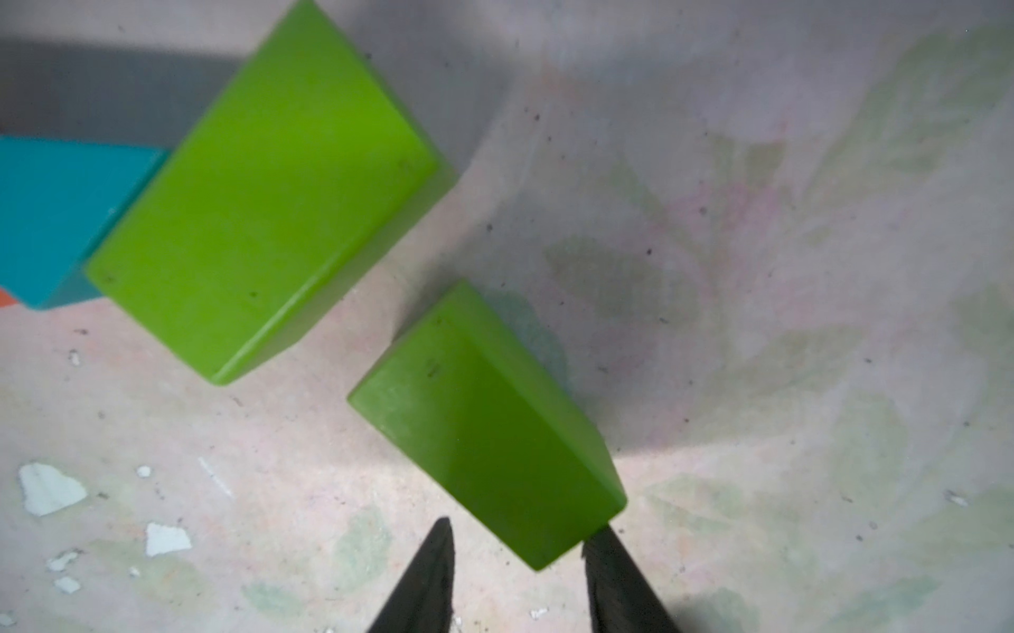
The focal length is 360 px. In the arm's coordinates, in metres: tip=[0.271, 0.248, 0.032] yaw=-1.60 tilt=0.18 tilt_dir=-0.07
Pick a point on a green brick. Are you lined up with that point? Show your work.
Green brick: at (459, 396)
Spot straight below the gripper: (510, 472)
Gap right in the image ≈ -0.010 m
Gap up in the image ≈ 0.043 m
Image right, in the arm's axes = (cos(yaw), sin(yaw)) = (cos(-1.60), sin(-1.60)) = (-0.029, -1.000)
Image up, in the arm's axes = (-sin(yaw), cos(yaw)) = (1.000, -0.029)
Move = gap right × image right + gap up × image up = -0.010 × (-0.029, -1.000) + 0.043 × (1.000, -0.029) = (0.043, 0.009) m
Goal = tip + move = (0.271, 0.248) + (0.043, 0.009) = (0.314, 0.257) m
Length of the move = √(0.043² + 0.009²) = 0.044 m
Lined up (within 0.02 m)? 0.044 ≥ 0.02, so no
